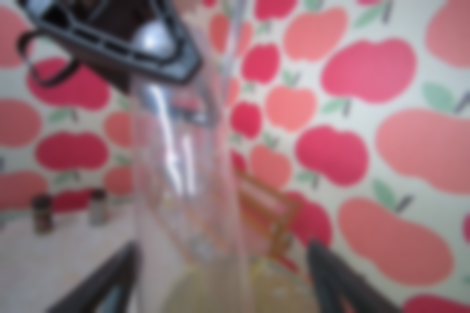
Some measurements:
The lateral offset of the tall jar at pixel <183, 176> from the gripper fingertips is 2.0 cm to the left.
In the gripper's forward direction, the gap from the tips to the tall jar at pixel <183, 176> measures 1.2 cm.
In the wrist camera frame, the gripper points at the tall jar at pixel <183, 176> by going up.
